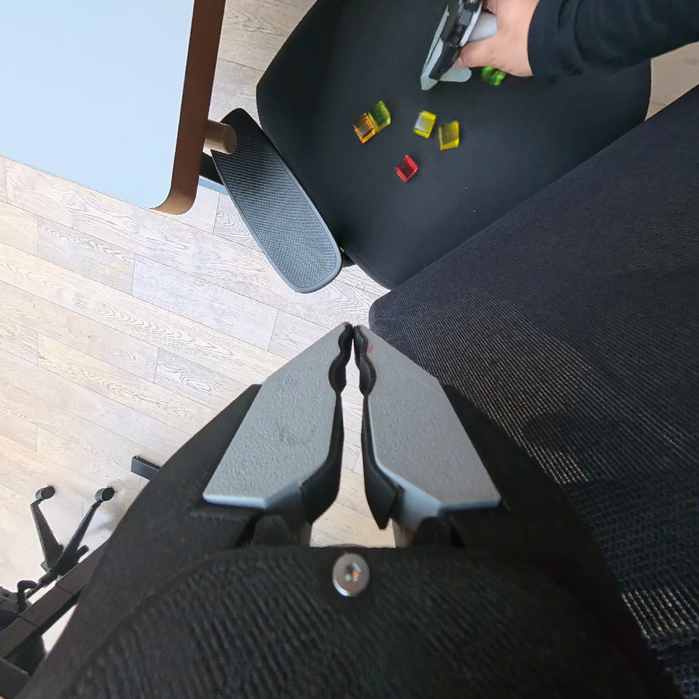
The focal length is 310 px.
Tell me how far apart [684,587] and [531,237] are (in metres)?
0.239

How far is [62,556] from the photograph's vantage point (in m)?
1.433

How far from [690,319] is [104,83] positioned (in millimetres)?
433

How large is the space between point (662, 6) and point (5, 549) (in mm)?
3162

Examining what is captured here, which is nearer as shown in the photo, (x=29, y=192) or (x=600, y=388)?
(x=600, y=388)

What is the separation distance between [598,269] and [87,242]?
160.7 cm

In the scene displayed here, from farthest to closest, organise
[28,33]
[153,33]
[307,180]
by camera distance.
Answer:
[307,180]
[28,33]
[153,33]

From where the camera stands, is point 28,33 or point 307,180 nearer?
point 28,33

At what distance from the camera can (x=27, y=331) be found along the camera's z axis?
141.1 cm

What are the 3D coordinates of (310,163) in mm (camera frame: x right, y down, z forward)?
(-65, -311, 532)

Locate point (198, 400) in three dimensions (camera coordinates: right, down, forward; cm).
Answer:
(-62.2, 21.1, 129.0)

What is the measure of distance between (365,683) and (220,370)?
1.298 m

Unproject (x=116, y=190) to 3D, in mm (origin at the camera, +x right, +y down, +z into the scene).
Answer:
(-211, -144, 290)

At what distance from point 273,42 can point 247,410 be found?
1.244 metres

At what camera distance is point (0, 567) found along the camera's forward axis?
192.5cm

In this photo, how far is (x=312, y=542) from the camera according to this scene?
52.02 inches

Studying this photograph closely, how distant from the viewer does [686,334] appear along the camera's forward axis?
5.20 inches

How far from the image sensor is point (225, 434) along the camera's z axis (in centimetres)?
7.9

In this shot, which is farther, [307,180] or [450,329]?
[307,180]

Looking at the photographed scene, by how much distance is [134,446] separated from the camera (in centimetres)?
143.1

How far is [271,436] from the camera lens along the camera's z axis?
0.257ft

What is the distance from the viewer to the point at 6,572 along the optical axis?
1927mm

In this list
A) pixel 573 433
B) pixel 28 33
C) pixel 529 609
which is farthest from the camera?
pixel 28 33
